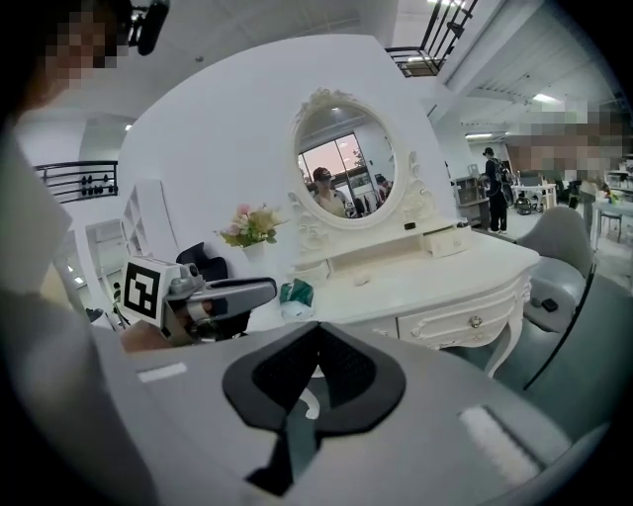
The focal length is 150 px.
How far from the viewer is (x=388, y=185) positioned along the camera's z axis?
62.6 cm

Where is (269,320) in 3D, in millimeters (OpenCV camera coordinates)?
(-158, 227, 437)

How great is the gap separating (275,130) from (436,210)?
875 millimetres

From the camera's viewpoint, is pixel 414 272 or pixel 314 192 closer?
pixel 414 272

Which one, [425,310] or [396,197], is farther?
[396,197]

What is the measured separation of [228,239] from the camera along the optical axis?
443 mm

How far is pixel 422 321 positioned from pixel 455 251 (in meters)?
0.295

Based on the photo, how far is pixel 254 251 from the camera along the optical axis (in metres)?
0.476

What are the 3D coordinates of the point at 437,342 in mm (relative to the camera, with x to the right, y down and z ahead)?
(327, 257, 309)

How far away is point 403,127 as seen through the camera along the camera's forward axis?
0.511m

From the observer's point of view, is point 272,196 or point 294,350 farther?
point 272,196

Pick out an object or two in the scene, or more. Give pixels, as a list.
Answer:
- oval mirror (346, 162)

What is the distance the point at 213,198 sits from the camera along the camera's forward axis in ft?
2.714

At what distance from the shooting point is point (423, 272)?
1.324ft

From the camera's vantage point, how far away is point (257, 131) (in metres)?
0.647

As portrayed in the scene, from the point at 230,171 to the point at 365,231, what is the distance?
2.721 ft

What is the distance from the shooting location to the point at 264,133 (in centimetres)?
64.2

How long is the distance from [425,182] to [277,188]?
0.714 meters
